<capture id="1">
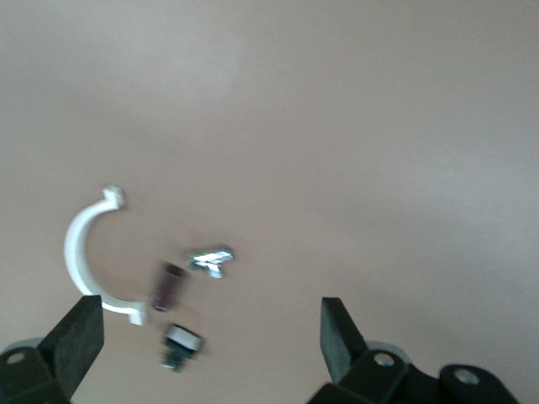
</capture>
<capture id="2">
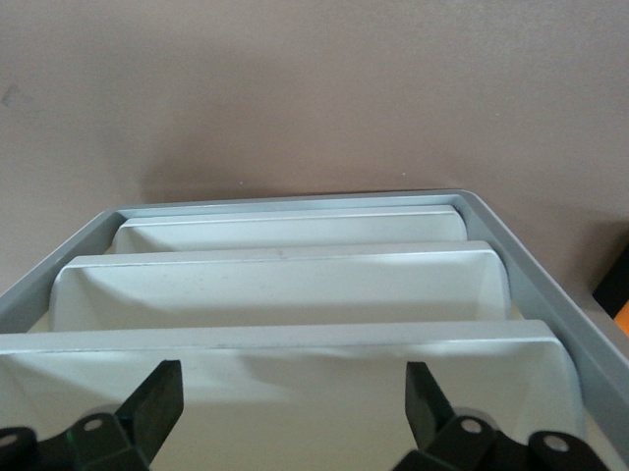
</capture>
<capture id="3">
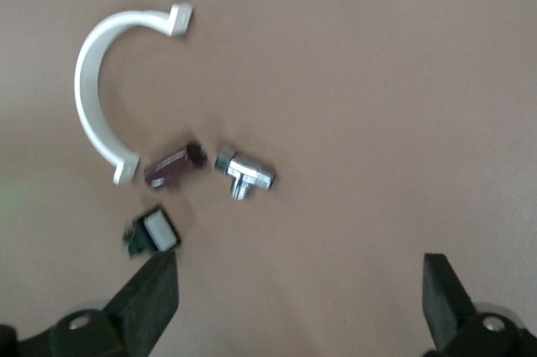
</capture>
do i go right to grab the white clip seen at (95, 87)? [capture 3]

no

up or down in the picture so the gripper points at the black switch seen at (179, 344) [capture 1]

down

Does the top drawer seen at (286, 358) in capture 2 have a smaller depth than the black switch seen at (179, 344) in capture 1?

yes

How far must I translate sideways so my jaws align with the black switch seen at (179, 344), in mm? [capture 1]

left 67

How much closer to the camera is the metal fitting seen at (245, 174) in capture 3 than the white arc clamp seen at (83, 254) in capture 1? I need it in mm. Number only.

149

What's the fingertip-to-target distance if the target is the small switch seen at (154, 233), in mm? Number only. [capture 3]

324

